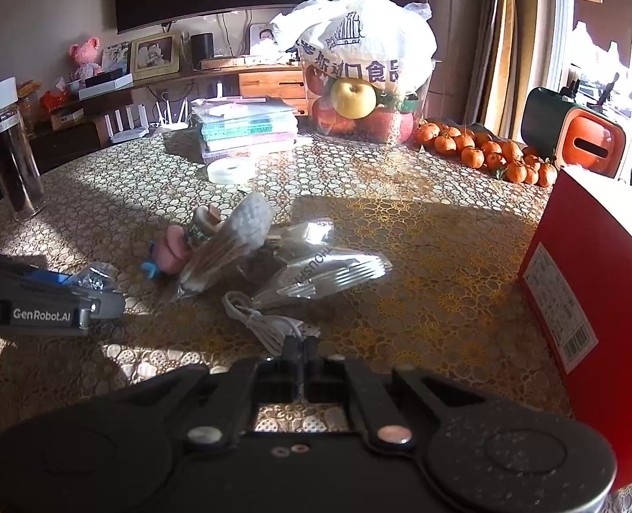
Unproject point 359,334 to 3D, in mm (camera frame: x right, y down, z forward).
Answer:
(28, 51, 205)

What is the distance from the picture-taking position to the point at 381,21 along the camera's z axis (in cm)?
33.6

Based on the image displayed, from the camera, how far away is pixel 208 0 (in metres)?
1.274

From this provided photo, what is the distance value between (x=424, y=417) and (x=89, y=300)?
176mm

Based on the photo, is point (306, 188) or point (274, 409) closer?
point (274, 409)

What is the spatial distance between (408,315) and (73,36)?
240.3cm

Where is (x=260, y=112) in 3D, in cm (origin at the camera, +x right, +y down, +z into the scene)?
(-7.8, -20.9, 42.8)

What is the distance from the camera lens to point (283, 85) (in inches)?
55.44

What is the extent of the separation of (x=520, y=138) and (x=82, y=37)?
260.0 cm

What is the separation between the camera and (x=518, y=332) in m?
0.204

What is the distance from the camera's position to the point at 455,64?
1.258 metres

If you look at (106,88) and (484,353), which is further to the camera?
(106,88)

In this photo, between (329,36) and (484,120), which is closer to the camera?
(329,36)

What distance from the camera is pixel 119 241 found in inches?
11.00

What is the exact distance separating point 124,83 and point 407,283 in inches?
74.97

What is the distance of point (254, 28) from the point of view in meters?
1.473

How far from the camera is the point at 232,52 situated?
1.558m
